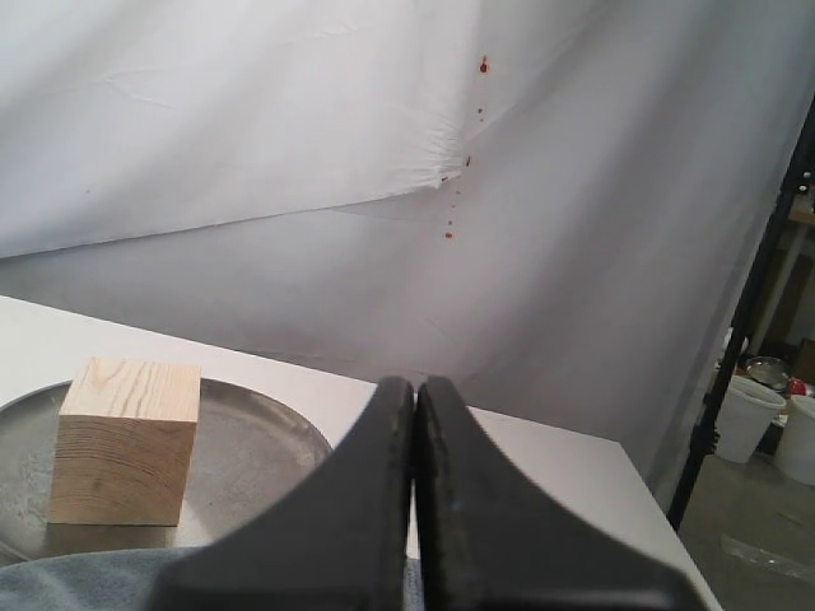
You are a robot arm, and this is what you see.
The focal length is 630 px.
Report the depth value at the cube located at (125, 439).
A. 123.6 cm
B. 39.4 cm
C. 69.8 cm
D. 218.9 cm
B
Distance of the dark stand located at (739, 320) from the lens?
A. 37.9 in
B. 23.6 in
A
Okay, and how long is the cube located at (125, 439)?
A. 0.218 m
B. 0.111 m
B
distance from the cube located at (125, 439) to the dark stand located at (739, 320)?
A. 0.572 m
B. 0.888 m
B
